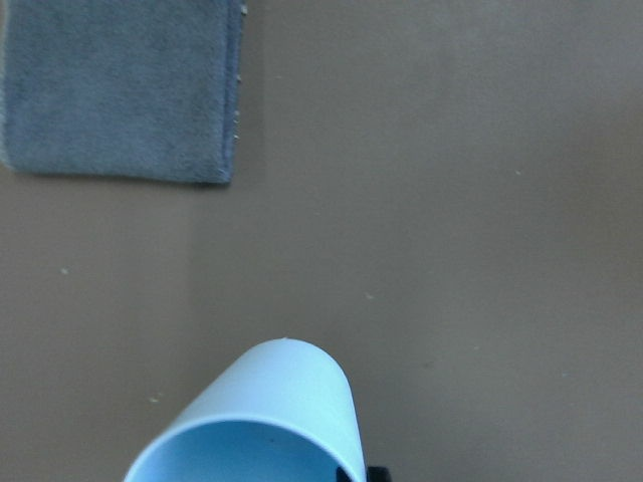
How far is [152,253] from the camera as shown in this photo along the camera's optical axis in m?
0.25

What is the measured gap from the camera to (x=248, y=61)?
0.23 metres

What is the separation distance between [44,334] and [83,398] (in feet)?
0.14

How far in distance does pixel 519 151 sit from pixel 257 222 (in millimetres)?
133

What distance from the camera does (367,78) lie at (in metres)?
0.23

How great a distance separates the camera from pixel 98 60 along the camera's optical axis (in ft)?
0.78

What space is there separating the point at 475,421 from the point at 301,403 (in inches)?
4.66

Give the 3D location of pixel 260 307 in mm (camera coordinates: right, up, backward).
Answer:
(-32, -36, -243)

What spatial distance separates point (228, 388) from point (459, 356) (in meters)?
0.12

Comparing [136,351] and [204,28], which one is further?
[136,351]

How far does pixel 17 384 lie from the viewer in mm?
264

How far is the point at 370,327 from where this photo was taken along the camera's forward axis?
0.773 ft

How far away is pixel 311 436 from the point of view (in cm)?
14.0

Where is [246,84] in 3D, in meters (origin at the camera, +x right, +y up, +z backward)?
(-0.039, 0.079, -0.236)

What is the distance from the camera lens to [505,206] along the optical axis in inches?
8.80

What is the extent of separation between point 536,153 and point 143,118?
0.19 meters

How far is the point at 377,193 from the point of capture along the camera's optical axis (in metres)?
0.23

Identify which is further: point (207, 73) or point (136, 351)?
point (136, 351)

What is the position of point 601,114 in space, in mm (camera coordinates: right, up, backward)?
(129, 58, -215)

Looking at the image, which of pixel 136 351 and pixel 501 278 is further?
pixel 136 351

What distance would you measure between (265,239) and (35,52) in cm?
15.4
